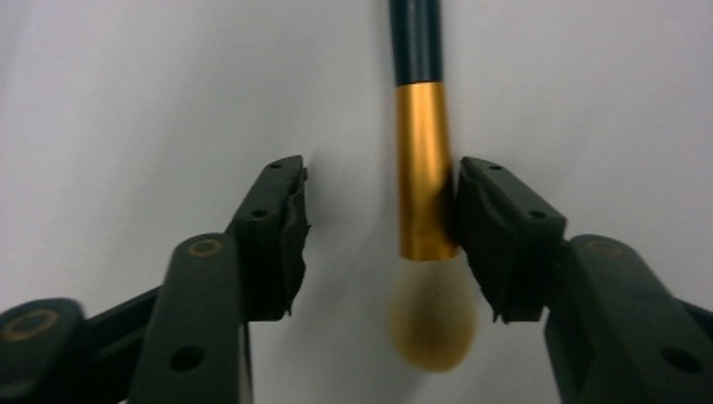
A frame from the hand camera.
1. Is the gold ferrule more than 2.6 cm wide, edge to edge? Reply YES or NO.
NO.
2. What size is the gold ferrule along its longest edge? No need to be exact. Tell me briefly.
In the real world, the longest dimension of the gold ferrule is about 4 cm.
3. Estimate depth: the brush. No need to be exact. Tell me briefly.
From the viewpoint of this photo, the brush is 10 cm away.
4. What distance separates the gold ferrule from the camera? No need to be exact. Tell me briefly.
Along the camera's viewing axis, the gold ferrule is 9 cm out.
